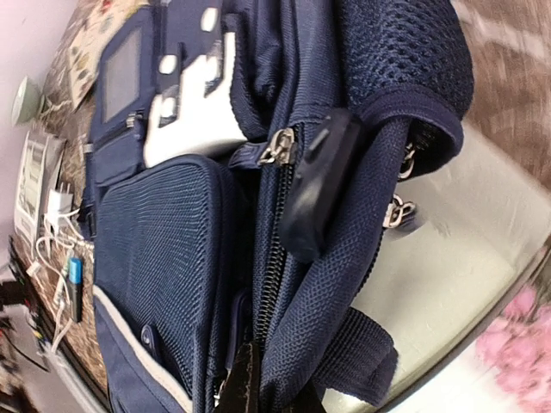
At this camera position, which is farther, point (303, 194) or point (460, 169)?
point (460, 169)

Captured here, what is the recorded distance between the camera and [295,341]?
0.220ft

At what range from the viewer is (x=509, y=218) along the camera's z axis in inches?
5.65

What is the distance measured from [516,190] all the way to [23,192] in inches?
28.59

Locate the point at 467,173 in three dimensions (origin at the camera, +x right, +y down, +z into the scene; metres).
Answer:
(0.128, -0.022, 0.159)

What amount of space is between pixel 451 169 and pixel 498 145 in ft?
0.16

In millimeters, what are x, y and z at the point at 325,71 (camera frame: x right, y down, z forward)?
(17, -39, 78)

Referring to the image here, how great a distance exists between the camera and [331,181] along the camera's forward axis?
6.3 centimetres

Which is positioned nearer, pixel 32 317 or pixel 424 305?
pixel 424 305

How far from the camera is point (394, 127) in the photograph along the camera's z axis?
0.214 ft

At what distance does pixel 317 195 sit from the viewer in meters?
0.06

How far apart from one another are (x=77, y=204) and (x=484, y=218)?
0.49 meters

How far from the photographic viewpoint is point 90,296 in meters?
0.36

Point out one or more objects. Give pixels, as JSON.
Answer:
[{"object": "main zipper", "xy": [275, 249]}, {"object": "pinched bag", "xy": [171, 258]}]

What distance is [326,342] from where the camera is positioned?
68mm

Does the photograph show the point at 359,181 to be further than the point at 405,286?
No

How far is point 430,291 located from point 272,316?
13.7 centimetres

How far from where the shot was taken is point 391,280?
0.18m
